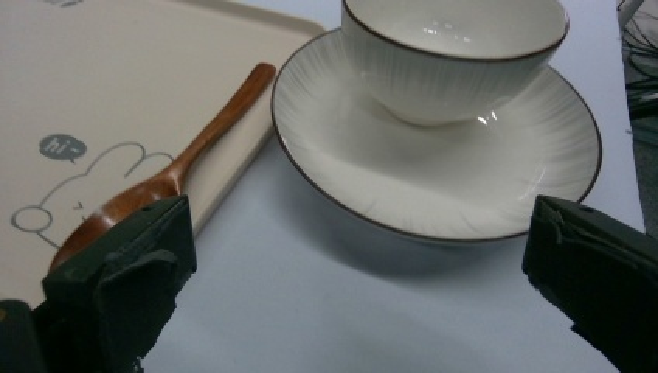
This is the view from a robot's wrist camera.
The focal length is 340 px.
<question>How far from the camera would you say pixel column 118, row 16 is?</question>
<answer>Approximately 297 mm.</answer>
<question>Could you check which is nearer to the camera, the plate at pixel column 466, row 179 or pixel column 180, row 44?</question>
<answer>The plate at pixel column 466, row 179.</answer>
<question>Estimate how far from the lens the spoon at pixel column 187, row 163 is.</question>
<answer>Approximately 191 mm.</answer>
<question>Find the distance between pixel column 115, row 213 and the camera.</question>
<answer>Approximately 169 mm.</answer>
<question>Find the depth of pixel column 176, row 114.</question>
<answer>Approximately 226 mm.</answer>
